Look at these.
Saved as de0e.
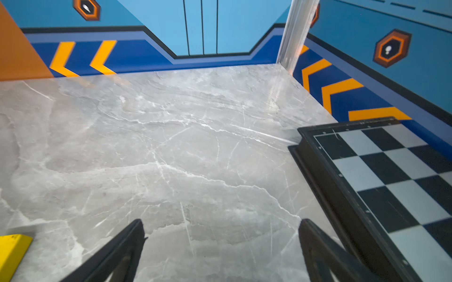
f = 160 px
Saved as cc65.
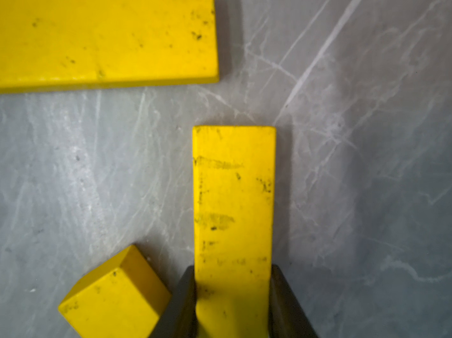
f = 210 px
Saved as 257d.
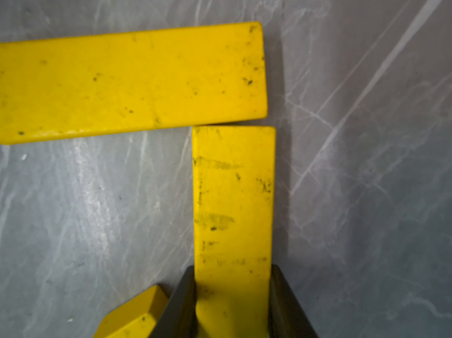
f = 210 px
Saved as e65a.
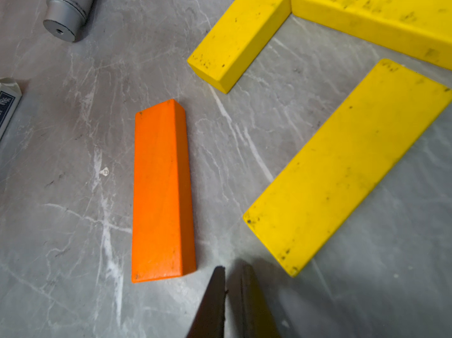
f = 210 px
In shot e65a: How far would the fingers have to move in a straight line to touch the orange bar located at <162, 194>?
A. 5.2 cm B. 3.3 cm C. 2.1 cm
A. 5.2 cm
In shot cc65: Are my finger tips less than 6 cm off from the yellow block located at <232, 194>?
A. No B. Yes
B. Yes
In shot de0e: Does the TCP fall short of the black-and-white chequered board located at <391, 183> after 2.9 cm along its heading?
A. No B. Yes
B. Yes
